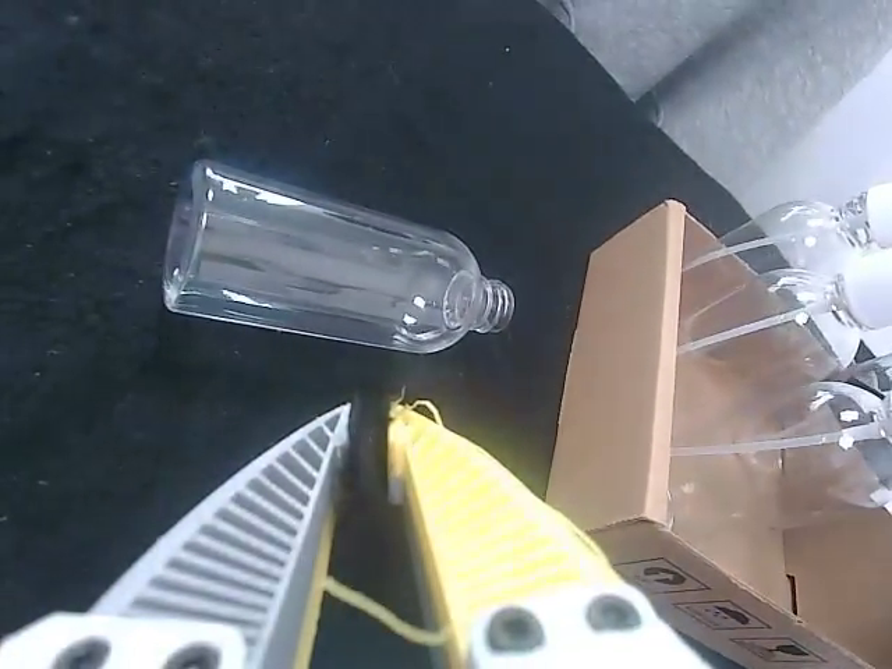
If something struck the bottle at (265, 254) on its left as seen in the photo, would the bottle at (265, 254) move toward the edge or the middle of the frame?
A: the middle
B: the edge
A

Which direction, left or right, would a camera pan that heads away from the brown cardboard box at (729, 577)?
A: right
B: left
B

